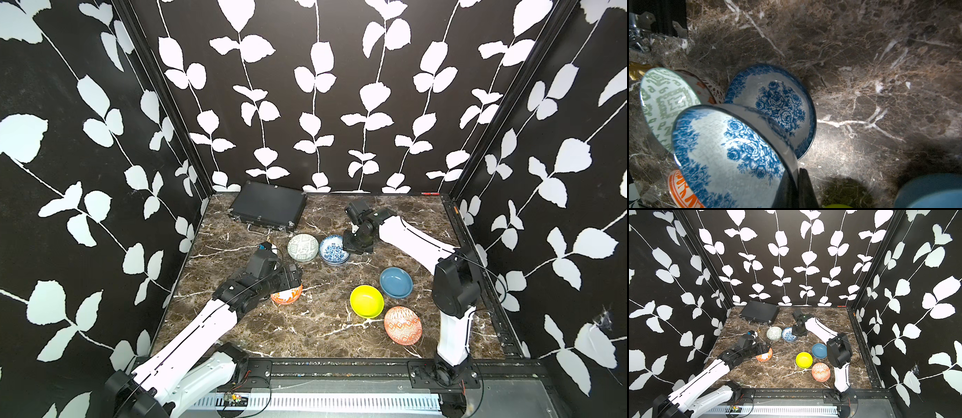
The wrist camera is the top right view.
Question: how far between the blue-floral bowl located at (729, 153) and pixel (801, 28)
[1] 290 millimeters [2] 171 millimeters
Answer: [2]

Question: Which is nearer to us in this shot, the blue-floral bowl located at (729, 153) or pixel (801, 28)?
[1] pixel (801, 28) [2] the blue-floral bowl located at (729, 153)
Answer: [2]

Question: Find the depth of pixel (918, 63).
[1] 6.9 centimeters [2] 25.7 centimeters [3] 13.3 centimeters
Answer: [3]

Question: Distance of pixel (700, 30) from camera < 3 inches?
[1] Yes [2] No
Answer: [2]

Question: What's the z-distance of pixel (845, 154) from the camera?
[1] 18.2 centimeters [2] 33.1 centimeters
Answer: [1]

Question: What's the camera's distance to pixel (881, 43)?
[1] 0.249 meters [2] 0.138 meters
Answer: [2]

